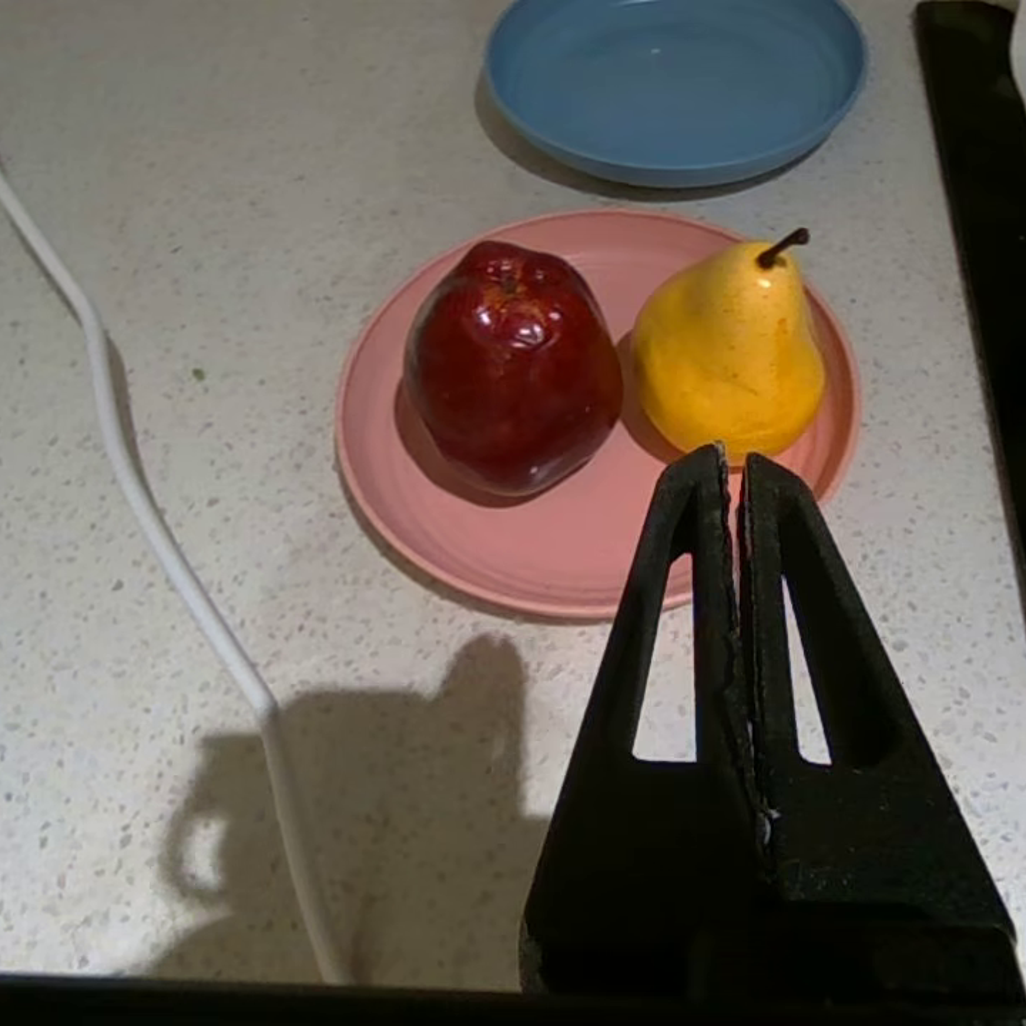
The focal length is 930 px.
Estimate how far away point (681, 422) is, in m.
0.319
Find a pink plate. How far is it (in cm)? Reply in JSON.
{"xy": [572, 556], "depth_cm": 31.3}
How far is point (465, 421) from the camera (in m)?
0.291
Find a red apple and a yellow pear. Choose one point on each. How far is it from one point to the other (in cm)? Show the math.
Red apple: at (508, 362), depth ≈ 28.3 cm
Yellow pear: at (728, 349), depth ≈ 30.3 cm
Offset across the image ≈ 7.0 cm
Depth offset = 30.3 − 28.3 = 2.0 cm
Total distance = √(offset across the image² + depth offset²) = √(7.0² + 2.0²) = 7.3 cm
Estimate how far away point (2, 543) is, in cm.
31.7
